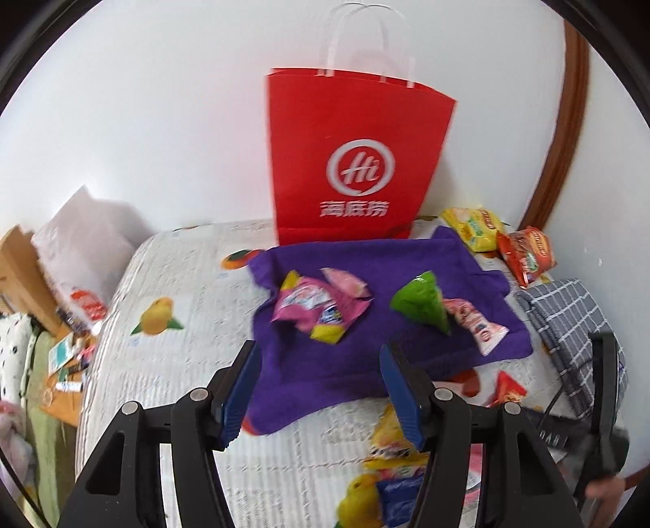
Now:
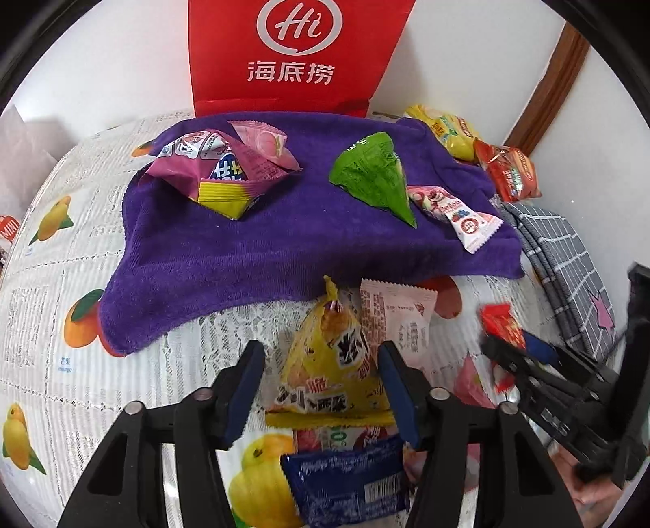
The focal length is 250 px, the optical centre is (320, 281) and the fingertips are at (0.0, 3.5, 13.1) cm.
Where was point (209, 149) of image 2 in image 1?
[320, 303]
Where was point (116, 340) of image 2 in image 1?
[261, 428]
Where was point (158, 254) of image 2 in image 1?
[293, 375]
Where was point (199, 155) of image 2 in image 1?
[313, 307]
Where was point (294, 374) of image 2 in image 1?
[382, 440]
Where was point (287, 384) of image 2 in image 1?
[377, 445]
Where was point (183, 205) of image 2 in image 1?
[294, 334]
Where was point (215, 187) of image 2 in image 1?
[325, 328]
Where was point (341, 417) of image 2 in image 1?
[407, 460]
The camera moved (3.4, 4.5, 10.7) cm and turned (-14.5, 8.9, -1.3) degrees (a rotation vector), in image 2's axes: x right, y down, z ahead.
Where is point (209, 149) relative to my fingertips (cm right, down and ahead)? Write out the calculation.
Match in image 1: (320, 303)
Lens distortion: too large to triangulate
Depth ≈ 13.4 cm
Right of the camera ≈ -7.2 cm
Down from the camera ≈ -8.6 cm
From the fingertips = (right, down, depth) - fingertips = (-7.2, -8.6, 13.4) - (0.0, 3.5, 13.1) = (-7.2, -12.1, 0.3) cm
Would closing now pinch that exact spot? no
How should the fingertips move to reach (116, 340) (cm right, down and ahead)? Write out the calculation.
Match in image 1: (261, 428)
Lens distortion: too large to triangulate
Depth ≈ 11.3 cm
Right of the camera ≈ -12.6 cm
Down from the camera ≈ 3.7 cm
From the fingertips = (right, down, depth) - fingertips = (-12.6, 3.7, 11.3) - (0.0, 3.5, 13.1) = (-12.6, 0.2, -1.8) cm
Would closing now pinch that exact spot? no
